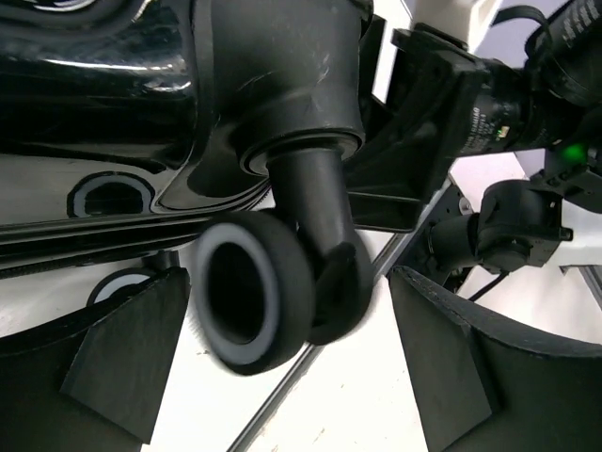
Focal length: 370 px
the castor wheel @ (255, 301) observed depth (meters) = 0.12
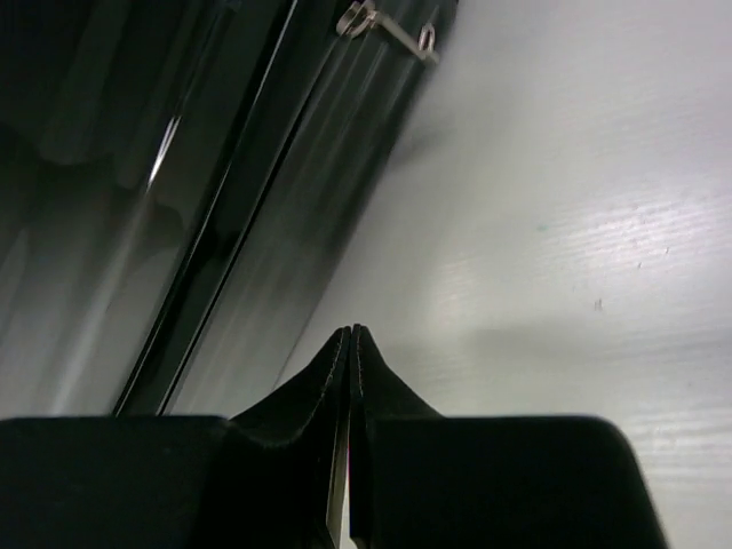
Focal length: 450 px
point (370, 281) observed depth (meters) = 0.26
